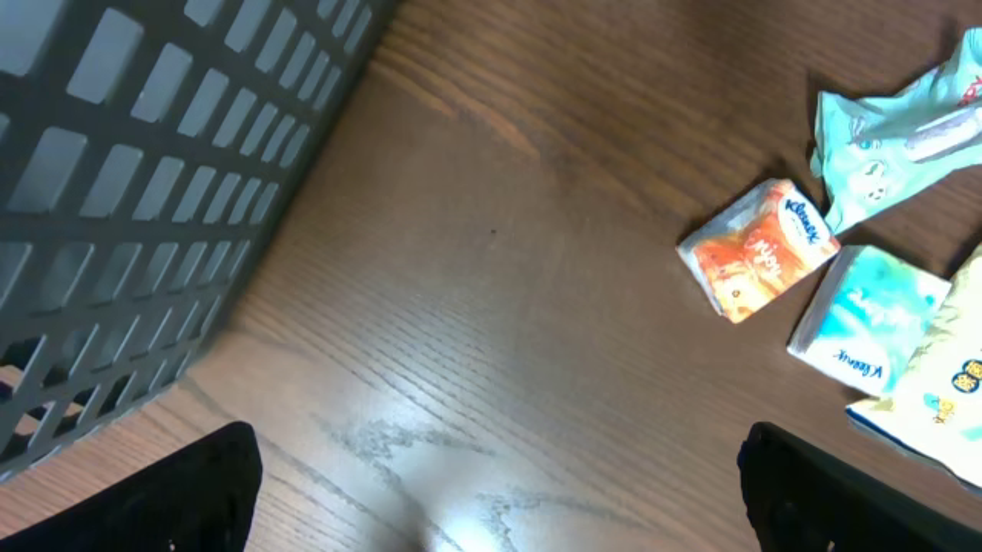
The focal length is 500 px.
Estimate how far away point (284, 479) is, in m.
0.33
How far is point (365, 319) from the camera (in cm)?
32.6
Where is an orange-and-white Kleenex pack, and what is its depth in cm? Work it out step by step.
Pixel: (764, 243)
Edge pixels: (703, 286), (814, 207)
Span in the image = sqrt((814 - 703)**2 + (286 - 207)**2) = 136 px
Real span ~ 7.5 cm
Depth = focal length * real span / span in the image = 500 * 7.5 / 136 = 27.6 cm
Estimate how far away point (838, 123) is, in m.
0.27
